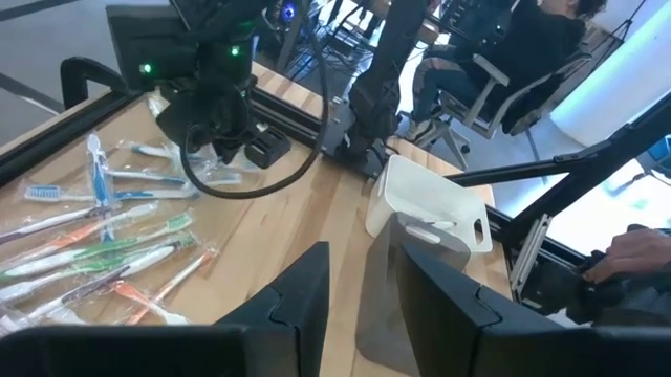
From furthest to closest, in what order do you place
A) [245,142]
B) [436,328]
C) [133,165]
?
[133,165] > [245,142] > [436,328]

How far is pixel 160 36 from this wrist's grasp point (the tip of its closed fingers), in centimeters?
30.0

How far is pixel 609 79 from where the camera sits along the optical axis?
3.529 m

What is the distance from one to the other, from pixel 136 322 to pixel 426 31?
178.7 centimetres

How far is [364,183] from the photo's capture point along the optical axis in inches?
25.21

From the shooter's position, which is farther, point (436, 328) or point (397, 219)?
point (397, 219)

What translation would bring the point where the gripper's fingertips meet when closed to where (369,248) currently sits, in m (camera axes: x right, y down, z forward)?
(0.040, 0.071, 0.424)

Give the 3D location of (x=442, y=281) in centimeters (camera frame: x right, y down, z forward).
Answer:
(2.4, 2.0, 7.6)

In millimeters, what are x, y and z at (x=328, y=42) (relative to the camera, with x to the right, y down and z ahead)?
(-71, -1169, 2646)

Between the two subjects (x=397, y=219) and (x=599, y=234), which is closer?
(x=397, y=219)

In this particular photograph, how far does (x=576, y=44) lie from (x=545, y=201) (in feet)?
5.168

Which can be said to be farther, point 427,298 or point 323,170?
point 323,170

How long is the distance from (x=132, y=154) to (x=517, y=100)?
7.005 ft

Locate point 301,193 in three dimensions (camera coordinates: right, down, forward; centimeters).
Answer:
(-6.0, 0.2, 55.8)

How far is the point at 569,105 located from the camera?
3.845 m

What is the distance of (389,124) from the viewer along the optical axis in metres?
0.582

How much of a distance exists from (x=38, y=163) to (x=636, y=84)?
4633 millimetres

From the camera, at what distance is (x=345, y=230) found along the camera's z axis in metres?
0.543

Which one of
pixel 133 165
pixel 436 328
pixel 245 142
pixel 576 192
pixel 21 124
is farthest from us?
pixel 21 124

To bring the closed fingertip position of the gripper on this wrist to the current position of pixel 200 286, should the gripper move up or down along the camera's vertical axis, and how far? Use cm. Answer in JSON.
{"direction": "down", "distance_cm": 9.1}

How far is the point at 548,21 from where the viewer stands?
167.6cm

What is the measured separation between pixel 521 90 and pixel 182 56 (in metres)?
2.004

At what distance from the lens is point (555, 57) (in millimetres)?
1730

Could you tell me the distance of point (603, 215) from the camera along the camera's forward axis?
3112 mm

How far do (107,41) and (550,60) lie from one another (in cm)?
242.2

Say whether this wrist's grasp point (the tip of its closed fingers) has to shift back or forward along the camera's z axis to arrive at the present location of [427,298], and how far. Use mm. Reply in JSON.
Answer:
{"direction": "back", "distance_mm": 30}

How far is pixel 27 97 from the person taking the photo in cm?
146.2
